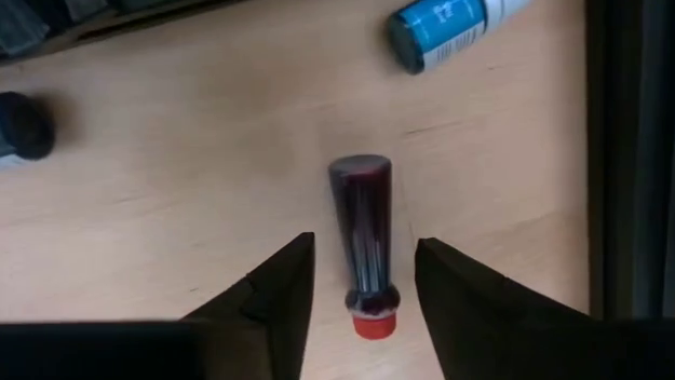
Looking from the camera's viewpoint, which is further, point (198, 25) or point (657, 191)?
point (657, 191)

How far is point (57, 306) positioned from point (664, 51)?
215 mm

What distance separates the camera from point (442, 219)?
0.133m

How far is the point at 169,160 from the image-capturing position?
0.365ft

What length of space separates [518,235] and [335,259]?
74mm

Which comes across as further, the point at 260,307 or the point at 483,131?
the point at 483,131

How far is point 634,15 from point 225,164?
0.437 ft

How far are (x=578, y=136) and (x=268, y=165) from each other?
11.4cm

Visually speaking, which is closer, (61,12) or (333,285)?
(61,12)

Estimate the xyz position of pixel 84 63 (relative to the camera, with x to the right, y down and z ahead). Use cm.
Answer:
(-7.3, -3.6, 9.9)

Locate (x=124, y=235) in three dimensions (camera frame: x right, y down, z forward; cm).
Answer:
(-7.2, 1.6, 11.7)

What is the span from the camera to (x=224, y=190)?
11.7cm

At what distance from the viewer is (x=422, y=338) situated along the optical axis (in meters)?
0.150

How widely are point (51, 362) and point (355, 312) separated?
0.100 metres

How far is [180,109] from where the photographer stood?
0.107m

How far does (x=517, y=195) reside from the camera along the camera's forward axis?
0.135 meters

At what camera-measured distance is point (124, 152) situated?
0.356 feet

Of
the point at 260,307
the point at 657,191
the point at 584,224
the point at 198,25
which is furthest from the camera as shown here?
the point at 584,224

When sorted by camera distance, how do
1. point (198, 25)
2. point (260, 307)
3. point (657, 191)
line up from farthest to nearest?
point (657, 191) → point (198, 25) → point (260, 307)

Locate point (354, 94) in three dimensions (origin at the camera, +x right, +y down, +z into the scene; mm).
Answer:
(6, -31, 113)

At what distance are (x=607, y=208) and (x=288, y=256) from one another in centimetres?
12.6

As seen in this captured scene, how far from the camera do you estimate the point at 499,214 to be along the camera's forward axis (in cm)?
13.6

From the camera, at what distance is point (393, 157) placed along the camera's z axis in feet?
0.401
